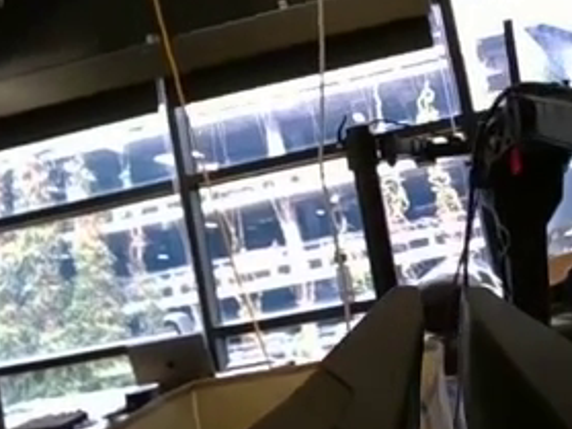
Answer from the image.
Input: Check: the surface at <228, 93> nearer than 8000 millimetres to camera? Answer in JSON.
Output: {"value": true}
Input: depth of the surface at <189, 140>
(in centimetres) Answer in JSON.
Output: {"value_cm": 343.5}
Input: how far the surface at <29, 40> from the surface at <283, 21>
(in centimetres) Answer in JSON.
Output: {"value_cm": 131.3}
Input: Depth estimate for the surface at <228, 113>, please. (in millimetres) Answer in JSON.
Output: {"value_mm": 3386}
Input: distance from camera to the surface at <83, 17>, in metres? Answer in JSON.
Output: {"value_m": 3.414}
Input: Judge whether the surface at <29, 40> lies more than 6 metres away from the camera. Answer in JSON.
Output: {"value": false}
